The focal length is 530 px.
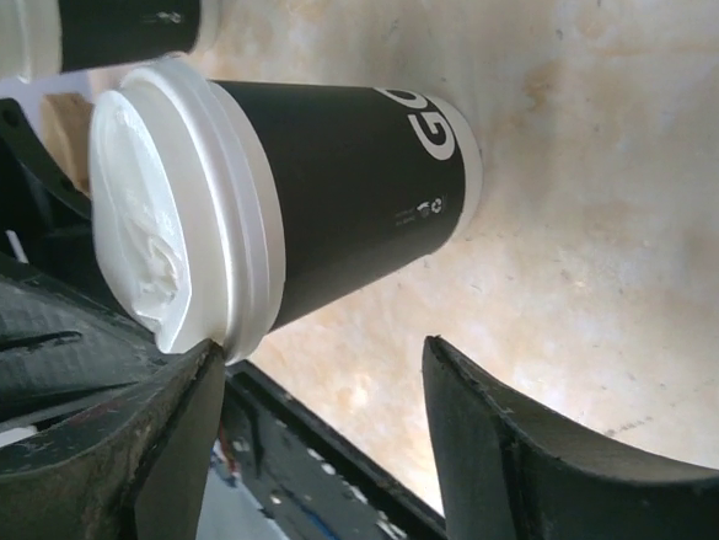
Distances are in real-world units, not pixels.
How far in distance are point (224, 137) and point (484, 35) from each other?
0.105 meters

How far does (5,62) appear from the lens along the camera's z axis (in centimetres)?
25.9

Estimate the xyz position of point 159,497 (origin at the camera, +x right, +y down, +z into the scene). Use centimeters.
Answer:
(-3.6, 4.1, 9.3)

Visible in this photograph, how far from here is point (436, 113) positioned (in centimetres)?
18.8

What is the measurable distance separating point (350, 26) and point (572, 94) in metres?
0.111

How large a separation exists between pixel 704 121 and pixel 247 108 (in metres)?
0.117

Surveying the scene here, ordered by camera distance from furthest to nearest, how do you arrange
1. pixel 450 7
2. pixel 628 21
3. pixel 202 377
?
pixel 450 7 → pixel 628 21 → pixel 202 377

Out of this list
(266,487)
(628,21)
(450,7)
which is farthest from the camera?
(266,487)

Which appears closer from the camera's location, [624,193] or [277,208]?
[277,208]

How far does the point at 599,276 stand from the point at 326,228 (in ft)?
0.298

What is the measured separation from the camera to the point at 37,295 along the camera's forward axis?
0.156m

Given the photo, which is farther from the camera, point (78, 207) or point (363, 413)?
point (363, 413)

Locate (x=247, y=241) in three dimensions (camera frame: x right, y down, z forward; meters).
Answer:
(-0.027, -0.007, 0.126)

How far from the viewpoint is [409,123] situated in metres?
0.173

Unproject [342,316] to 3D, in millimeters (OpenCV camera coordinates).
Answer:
(-10, 26, 300)

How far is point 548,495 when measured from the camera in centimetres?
6.8

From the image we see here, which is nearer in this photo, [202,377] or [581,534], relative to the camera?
[581,534]

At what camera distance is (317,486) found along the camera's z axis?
1.243 ft

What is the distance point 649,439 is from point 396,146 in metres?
0.124

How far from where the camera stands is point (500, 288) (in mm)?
205

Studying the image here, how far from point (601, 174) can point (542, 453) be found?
0.115m

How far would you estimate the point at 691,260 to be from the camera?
0.491ft

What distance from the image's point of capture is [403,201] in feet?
0.542
